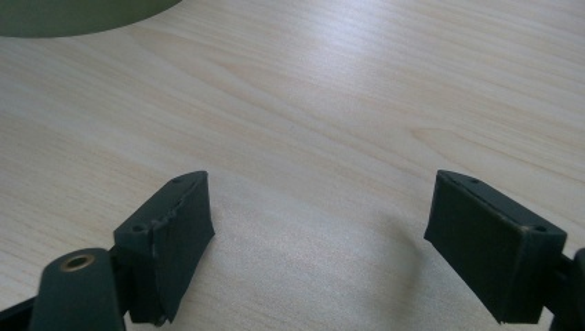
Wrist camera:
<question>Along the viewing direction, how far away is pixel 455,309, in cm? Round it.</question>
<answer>10 cm</answer>
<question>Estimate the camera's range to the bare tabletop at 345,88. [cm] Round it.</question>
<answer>15 cm</answer>
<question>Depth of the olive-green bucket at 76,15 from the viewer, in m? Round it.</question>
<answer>0.14 m</answer>
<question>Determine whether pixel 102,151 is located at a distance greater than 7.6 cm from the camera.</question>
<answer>yes</answer>
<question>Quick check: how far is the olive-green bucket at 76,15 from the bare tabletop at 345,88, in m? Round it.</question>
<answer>0.13 m</answer>
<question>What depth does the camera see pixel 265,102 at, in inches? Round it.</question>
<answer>5 in</answer>
